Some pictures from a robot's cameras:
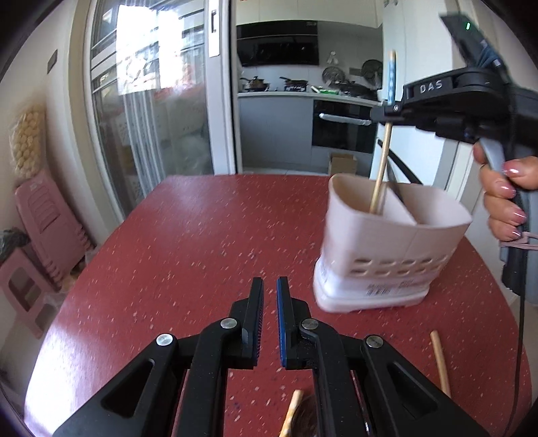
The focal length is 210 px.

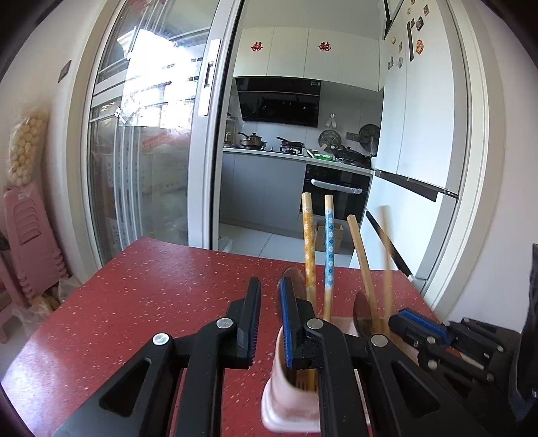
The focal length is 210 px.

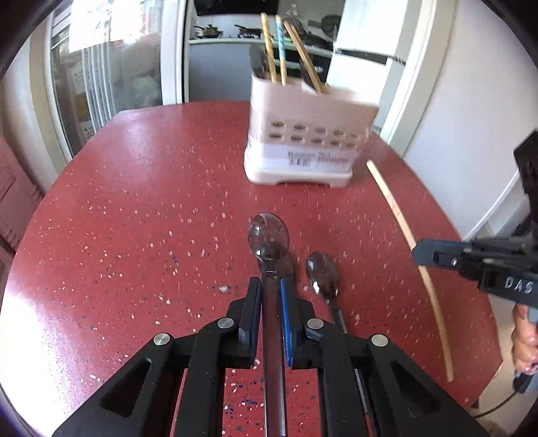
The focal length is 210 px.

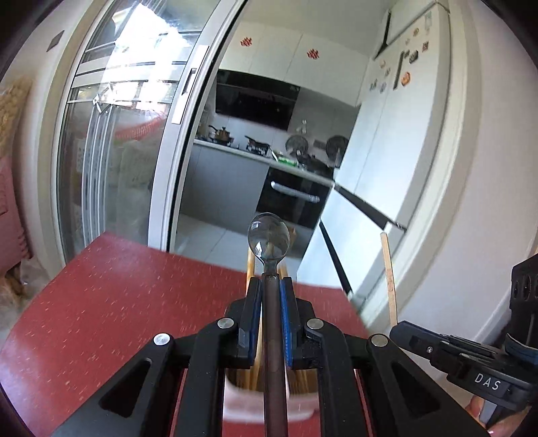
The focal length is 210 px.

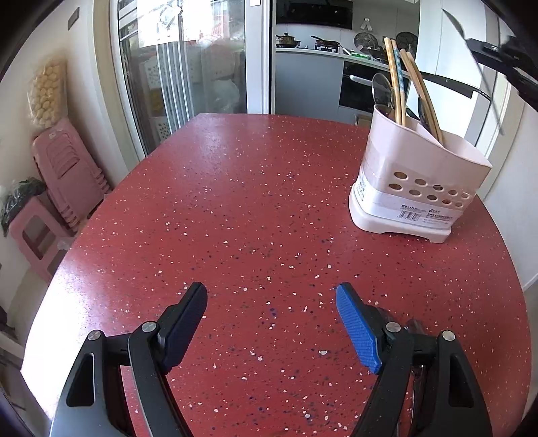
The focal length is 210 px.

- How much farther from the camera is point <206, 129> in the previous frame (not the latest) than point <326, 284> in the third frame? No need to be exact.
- 1787 mm
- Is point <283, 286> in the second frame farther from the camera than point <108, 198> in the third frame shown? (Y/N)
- N
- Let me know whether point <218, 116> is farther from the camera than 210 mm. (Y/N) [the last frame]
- Y
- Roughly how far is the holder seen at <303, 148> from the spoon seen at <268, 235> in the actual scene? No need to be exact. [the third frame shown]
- 141 mm
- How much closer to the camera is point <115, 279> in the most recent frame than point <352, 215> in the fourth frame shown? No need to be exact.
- 729 mm
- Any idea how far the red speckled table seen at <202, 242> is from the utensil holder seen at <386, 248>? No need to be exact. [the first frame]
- 265 mm
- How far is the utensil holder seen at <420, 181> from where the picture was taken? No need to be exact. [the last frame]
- 164 mm
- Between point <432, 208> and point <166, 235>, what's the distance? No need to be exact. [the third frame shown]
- 427 mm
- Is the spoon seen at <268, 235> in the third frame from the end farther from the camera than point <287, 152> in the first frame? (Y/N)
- N
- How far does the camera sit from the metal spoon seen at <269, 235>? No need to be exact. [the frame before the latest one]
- 150 mm
